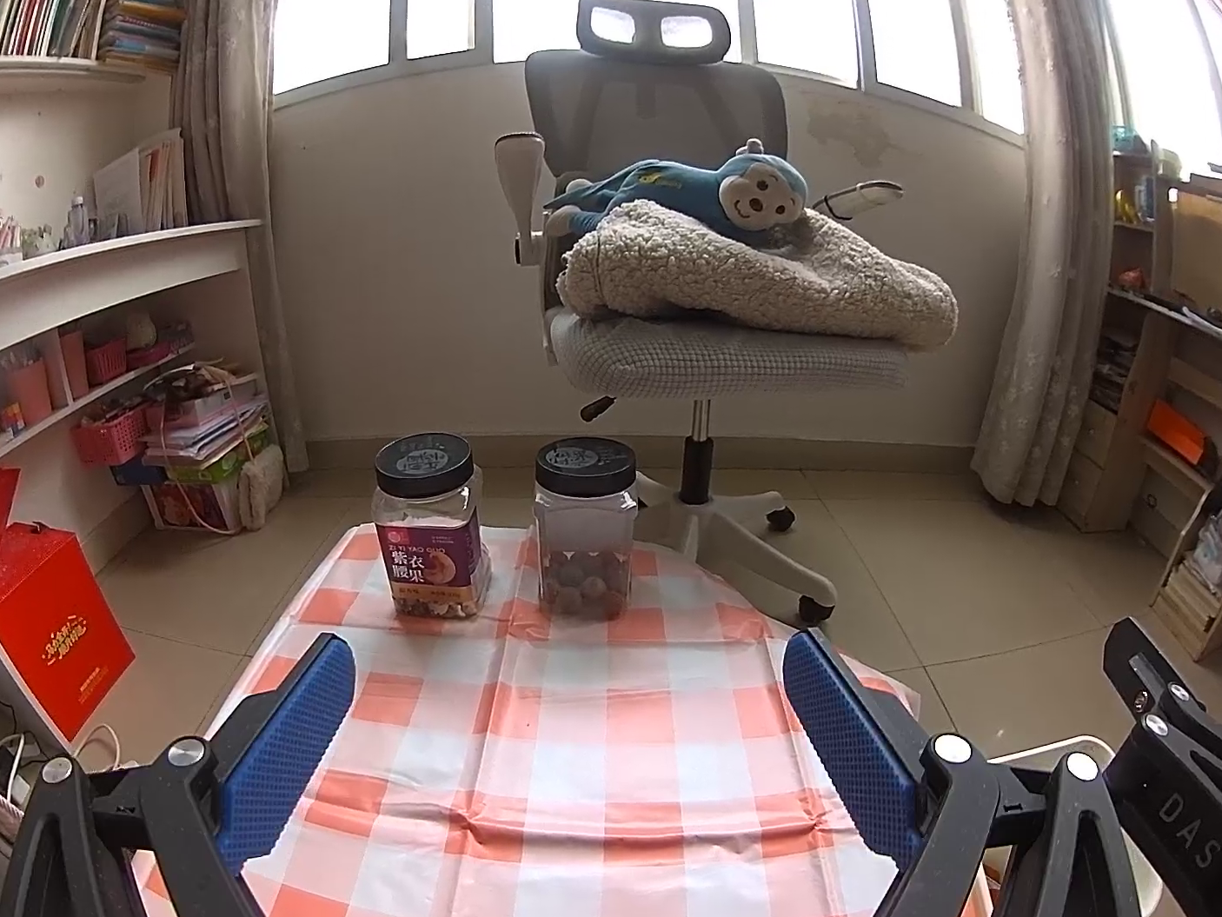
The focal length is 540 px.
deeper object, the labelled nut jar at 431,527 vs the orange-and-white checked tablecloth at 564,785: The labelled nut jar.
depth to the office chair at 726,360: 54 cm.
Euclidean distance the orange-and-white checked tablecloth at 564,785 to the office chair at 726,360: 44 cm.
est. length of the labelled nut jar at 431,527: 19 cm.
